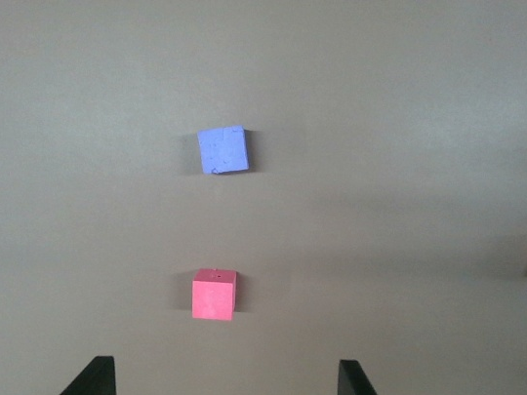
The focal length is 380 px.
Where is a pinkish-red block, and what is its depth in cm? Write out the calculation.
Pixel: (214, 294)
Edges: (214, 269), (214, 319)
Span in the image = 319 - 269 = 50 px
Physical span: about 7.7 cm
Distance from the camera = focal length * physical span / span in the image = 380 * 7.7 / 50 = 58.5 cm
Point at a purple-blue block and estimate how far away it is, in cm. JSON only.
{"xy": [225, 149], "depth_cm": 51.3}
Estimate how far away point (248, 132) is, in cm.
56.2
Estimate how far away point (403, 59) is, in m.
0.534
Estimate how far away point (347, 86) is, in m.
0.544
